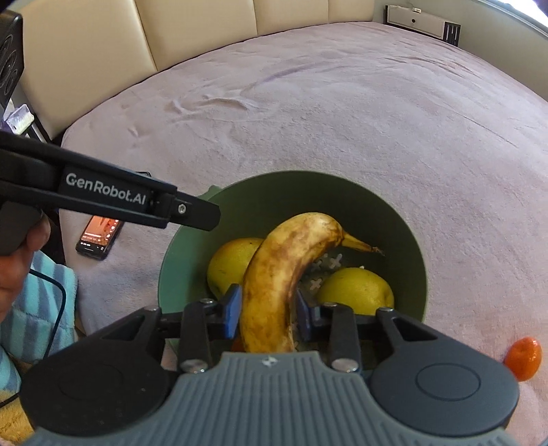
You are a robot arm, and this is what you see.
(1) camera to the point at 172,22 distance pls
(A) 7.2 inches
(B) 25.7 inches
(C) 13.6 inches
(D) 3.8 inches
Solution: (B)
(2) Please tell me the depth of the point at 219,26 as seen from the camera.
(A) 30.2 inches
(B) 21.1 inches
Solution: (A)
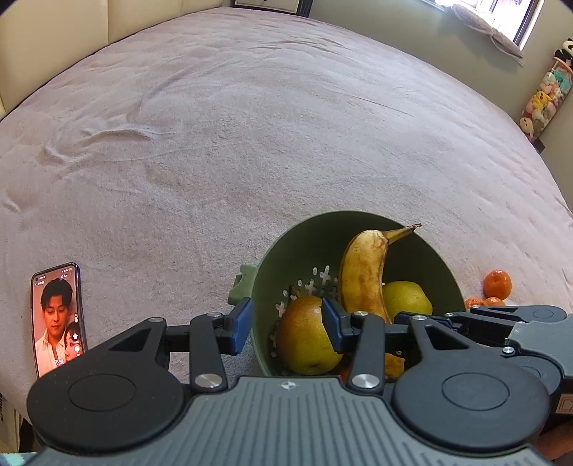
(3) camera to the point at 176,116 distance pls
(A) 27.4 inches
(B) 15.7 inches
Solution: (B)
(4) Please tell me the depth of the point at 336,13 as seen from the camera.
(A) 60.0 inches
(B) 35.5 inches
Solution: (A)
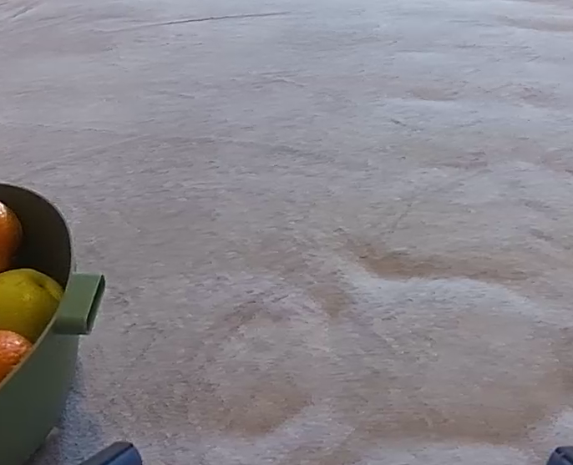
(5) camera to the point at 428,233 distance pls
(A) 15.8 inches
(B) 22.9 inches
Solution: (A)
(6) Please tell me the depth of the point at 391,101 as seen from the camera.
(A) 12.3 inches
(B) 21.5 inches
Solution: (B)
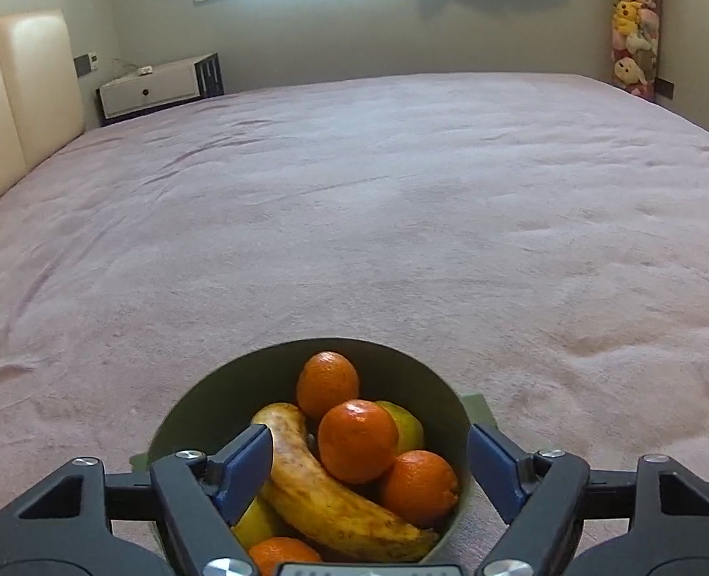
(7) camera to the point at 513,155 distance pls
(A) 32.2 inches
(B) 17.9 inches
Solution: (A)
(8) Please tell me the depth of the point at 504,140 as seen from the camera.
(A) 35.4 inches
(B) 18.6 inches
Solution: (A)
